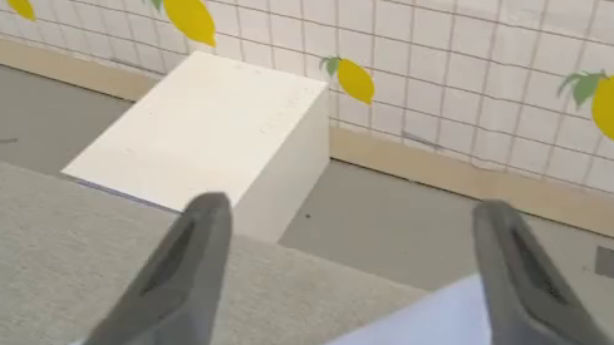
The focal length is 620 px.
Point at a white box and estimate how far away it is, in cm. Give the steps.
Location: (225, 131)
Edges: (130, 107), (322, 170)
Size in pixels = √((322 - 130)² + (170 - 107)²) = 202 px
Physical size ≈ 27.8 cm
Depth = focal length · physical size / size in pixels = 620 · 27.8 / 202 = 85.3 cm
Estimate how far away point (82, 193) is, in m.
0.399
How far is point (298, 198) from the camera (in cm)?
87.7
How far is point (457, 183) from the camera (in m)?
0.878
